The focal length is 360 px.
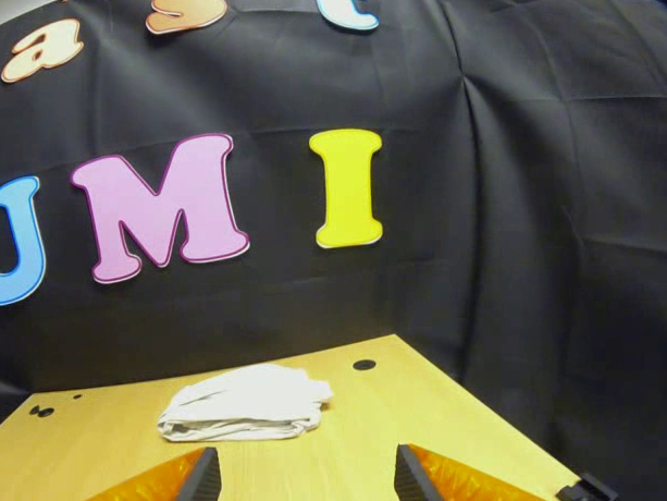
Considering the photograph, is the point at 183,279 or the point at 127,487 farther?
the point at 183,279

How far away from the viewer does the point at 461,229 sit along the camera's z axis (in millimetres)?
860

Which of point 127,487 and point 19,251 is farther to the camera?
point 19,251

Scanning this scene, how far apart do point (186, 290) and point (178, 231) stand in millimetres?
135

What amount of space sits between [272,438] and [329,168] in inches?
22.71

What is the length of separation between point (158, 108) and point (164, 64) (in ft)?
0.375

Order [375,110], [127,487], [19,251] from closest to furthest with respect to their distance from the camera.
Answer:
[127,487]
[19,251]
[375,110]

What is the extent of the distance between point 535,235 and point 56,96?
1.132 m

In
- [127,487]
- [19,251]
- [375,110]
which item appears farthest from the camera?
[375,110]

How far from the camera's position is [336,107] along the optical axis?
0.690 m

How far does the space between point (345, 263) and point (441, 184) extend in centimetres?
33.1

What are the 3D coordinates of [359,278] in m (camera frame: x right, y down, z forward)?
(0.059, 0.070, 0.781)

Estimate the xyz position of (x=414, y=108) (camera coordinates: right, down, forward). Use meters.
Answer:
(0.197, -0.389, 0.760)

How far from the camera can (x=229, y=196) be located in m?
0.646

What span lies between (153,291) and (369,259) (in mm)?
469

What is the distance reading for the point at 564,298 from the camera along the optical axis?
75.1 cm

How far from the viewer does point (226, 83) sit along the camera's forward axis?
596mm

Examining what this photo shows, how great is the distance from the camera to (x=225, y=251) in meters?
0.657

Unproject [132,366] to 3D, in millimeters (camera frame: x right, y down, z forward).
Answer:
(-436, 275, 625)

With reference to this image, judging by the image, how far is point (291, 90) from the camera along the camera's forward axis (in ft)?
2.120

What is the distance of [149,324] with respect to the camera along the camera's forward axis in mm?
627

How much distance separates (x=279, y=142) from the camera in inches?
26.20
